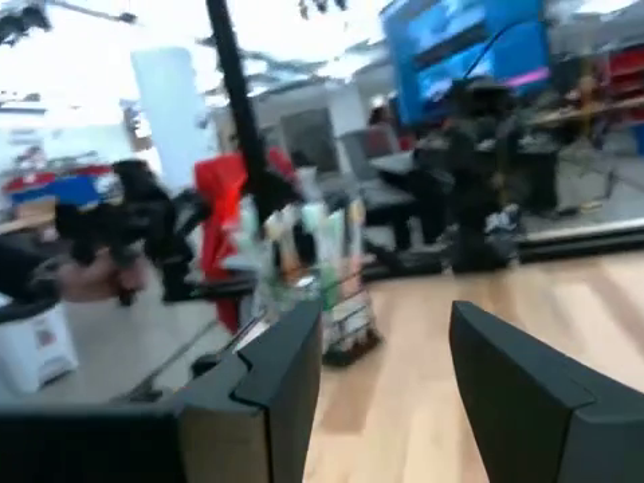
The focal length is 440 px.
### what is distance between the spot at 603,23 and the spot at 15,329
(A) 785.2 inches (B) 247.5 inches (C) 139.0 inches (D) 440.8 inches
B

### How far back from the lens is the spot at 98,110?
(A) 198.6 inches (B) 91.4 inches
A

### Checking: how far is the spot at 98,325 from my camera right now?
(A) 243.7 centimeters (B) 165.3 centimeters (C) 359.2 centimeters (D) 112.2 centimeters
C

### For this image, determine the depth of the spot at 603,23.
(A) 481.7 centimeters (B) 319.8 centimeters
A

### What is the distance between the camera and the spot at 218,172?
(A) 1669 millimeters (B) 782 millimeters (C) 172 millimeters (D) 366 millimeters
A

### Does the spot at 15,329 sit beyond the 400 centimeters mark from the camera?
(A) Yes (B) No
B

